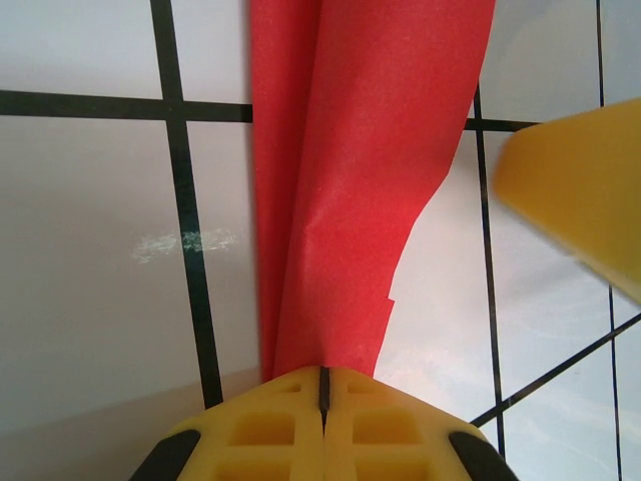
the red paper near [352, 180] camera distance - 9.0 cm
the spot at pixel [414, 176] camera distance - 10.5 cm
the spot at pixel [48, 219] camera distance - 6.6 cm
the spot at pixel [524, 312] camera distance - 15.0 cm
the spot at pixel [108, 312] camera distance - 7.2 cm
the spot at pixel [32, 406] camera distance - 6.5 cm
